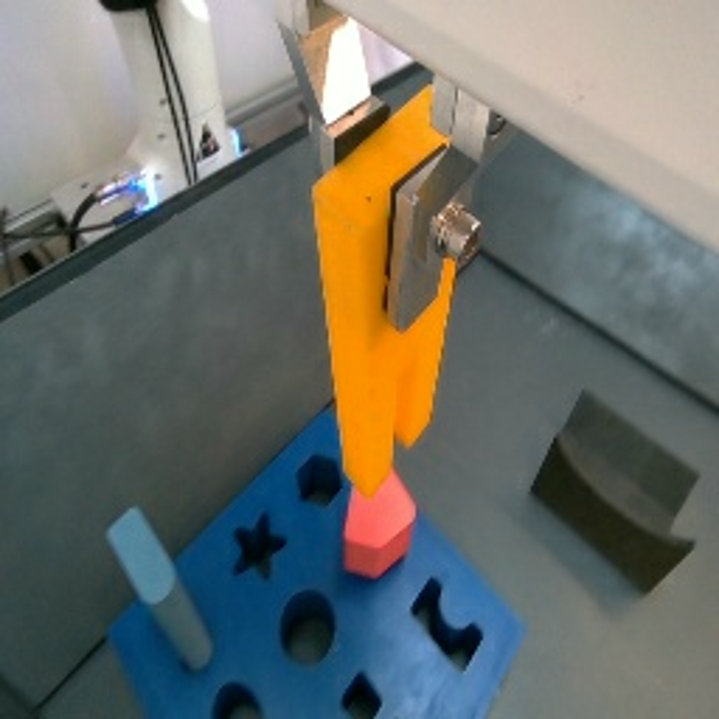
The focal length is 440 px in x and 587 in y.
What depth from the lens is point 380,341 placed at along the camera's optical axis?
15.5 centimetres

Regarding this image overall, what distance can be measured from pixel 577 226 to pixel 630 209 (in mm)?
63

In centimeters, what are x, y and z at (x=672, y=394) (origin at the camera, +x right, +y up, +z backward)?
(38.9, -2.9, -52.6)

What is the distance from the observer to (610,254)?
570 mm

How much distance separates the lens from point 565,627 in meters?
0.386

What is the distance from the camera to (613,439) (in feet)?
1.522

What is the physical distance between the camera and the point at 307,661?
365 millimetres

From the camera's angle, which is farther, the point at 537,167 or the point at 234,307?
the point at 537,167

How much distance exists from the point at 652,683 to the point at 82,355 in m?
0.521

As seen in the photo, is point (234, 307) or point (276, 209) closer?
point (234, 307)

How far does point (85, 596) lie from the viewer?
1.199ft

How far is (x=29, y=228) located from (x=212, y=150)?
0.330 meters

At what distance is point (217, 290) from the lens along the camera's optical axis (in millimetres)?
434

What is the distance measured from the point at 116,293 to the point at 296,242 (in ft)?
0.606

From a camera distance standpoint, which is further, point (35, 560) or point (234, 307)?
point (234, 307)

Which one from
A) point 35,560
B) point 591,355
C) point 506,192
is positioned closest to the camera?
point 35,560

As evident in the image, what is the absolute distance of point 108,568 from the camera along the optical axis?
1.232ft

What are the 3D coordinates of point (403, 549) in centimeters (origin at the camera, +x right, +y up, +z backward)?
(4.1, -11.1, -34.9)

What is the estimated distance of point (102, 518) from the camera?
374 mm

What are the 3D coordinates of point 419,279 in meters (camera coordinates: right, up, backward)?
(0.020, 0.018, -0.130)

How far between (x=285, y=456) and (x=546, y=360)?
0.344 metres

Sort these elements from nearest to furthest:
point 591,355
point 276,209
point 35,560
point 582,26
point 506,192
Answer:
point 582,26 → point 35,560 → point 276,209 → point 591,355 → point 506,192

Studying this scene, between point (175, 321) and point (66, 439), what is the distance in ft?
0.381
